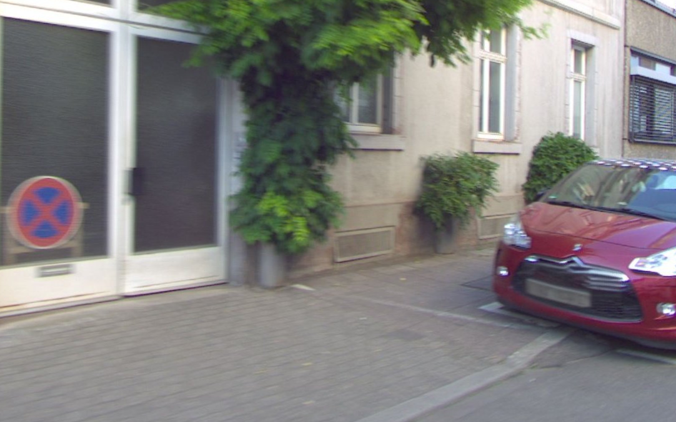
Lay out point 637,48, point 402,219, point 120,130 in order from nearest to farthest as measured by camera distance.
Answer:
point 120,130 < point 402,219 < point 637,48

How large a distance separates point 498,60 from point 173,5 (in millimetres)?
6860

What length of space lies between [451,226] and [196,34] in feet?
14.8

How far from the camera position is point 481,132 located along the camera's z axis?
32.5 feet

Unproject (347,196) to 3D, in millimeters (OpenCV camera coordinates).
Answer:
(103, -163, 7476)

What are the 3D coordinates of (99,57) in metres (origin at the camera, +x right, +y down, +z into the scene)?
(-2.12, -1.32, 5.24)

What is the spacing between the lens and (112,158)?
17.8 feet

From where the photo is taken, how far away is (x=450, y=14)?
18.1ft

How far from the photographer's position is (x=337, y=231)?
24.1 feet

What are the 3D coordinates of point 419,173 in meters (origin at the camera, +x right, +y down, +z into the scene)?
(1.08, -0.49, 8.55)

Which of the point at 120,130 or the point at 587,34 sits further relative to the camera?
the point at 587,34

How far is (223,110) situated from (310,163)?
1.06 meters

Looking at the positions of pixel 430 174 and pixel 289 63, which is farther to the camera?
pixel 430 174

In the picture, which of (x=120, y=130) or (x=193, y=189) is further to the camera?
(x=193, y=189)

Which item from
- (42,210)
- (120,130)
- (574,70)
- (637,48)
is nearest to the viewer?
(42,210)

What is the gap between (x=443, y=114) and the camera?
885cm

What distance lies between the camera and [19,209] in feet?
15.3

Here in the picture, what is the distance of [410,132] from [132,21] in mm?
4076

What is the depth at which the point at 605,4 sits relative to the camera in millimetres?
12882

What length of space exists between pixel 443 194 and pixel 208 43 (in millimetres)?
3895

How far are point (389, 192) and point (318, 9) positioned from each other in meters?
3.56

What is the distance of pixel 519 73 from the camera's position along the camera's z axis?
10.4 m

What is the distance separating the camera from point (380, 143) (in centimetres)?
783
